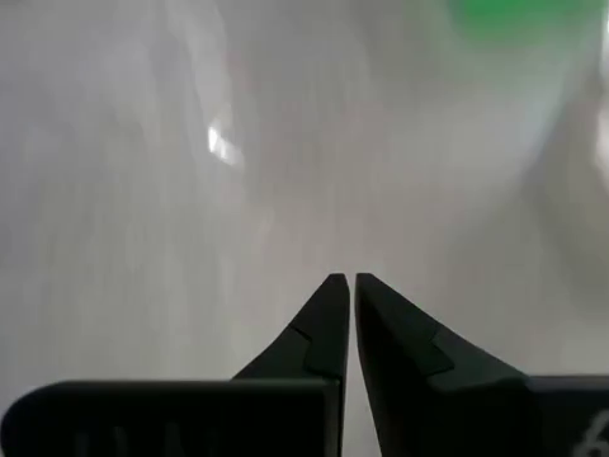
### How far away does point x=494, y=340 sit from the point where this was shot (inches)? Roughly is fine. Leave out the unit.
9

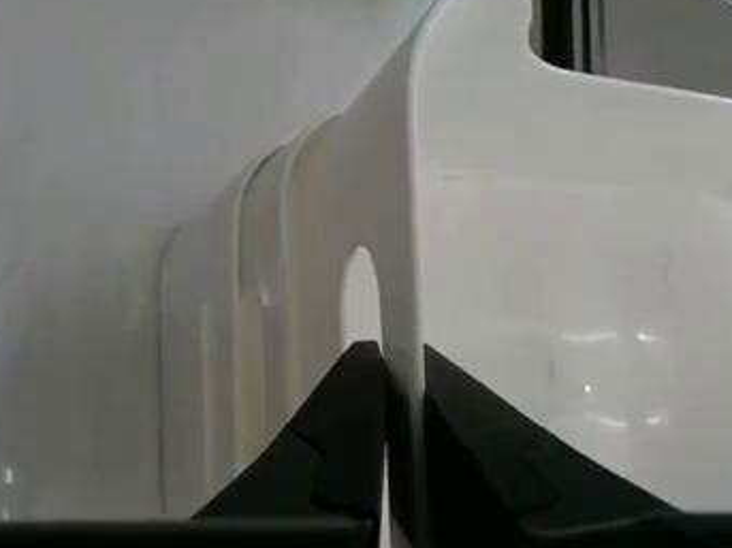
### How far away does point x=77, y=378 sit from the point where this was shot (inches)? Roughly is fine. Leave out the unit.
8

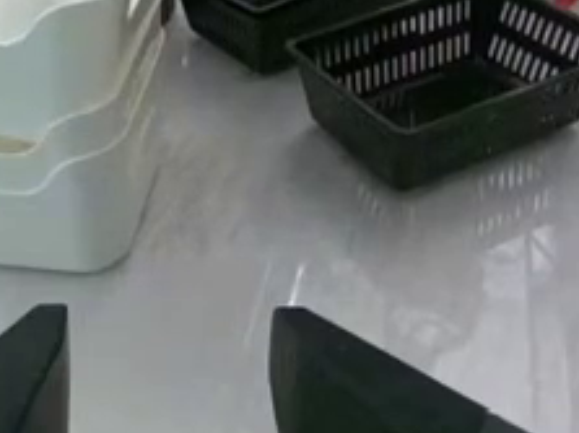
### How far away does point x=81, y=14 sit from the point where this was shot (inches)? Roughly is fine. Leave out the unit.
13

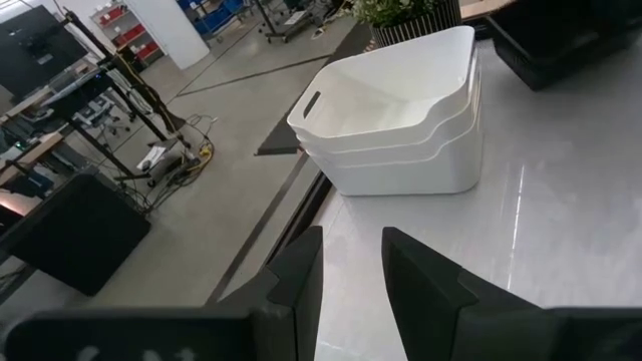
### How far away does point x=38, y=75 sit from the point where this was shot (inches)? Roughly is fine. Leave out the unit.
94

